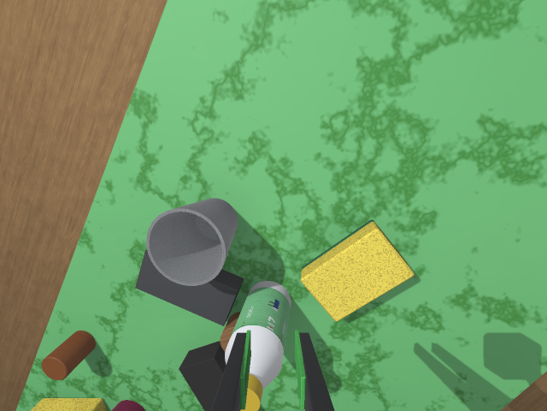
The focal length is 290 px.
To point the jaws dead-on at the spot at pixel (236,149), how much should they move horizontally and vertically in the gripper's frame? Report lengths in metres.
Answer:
Left: 0.040m and up: 0.073m.
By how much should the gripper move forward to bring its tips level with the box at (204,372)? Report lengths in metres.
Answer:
Approx. 0.241m.
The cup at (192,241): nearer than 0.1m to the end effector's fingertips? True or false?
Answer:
False.
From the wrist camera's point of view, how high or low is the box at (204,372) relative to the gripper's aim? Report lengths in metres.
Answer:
Down: 0.203m.
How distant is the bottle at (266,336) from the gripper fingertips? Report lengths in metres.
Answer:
Approx. 0.185m.
